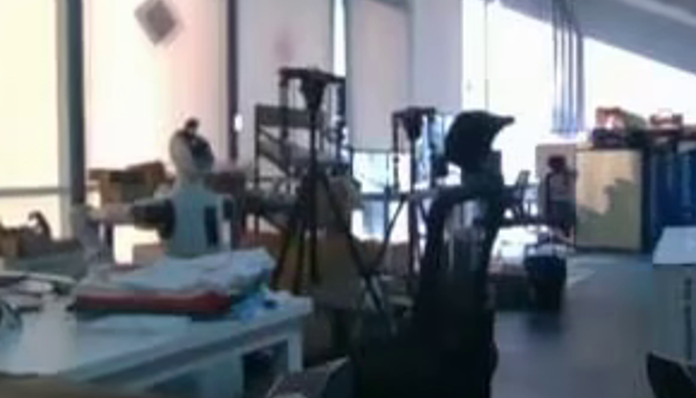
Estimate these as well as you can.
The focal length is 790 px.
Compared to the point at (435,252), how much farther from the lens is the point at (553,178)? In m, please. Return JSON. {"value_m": 4.86}
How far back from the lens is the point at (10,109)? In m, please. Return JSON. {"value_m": 4.35}
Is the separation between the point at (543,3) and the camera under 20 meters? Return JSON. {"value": true}
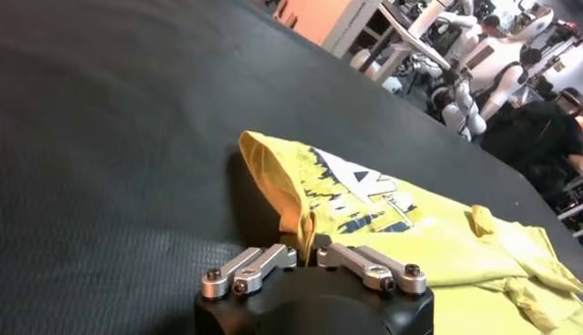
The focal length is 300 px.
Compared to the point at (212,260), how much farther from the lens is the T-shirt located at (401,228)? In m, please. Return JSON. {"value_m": 0.12}
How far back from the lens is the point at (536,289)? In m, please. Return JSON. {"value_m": 0.37}
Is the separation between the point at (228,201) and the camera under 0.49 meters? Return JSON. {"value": true}
